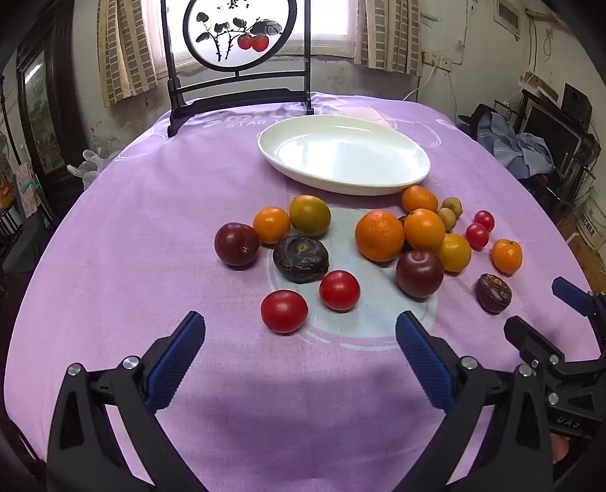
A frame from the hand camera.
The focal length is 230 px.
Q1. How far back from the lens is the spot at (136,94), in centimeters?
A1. 74.0 centimeters.

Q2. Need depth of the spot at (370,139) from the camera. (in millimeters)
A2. Roughly 372 millimeters.

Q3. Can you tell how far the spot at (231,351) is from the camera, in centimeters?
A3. Depth: 15.4 centimeters.

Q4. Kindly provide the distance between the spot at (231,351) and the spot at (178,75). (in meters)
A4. Looks like 1.303 meters.

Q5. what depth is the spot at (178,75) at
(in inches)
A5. Roughly 32.2 inches from the viewpoint.

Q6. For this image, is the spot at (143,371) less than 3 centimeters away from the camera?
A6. nope

